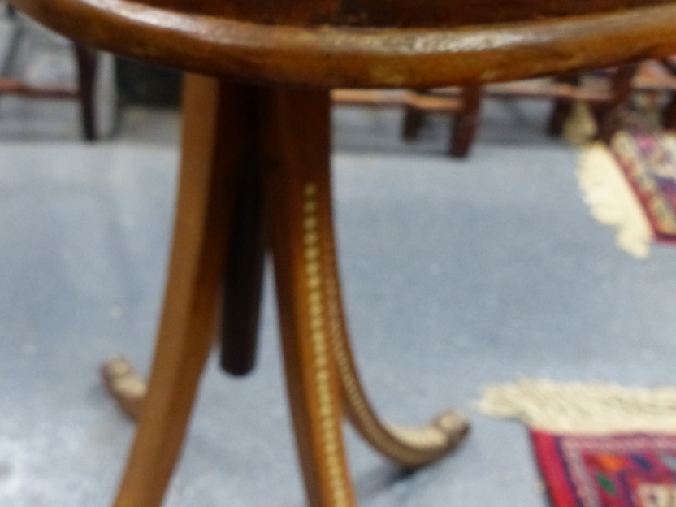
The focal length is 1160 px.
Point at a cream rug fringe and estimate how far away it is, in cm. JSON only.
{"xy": [613, 199], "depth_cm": 151.9}
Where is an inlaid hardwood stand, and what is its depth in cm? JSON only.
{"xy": [309, 389], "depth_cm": 77.8}
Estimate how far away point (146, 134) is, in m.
1.595
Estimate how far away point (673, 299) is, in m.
1.330
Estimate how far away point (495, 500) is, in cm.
106.6
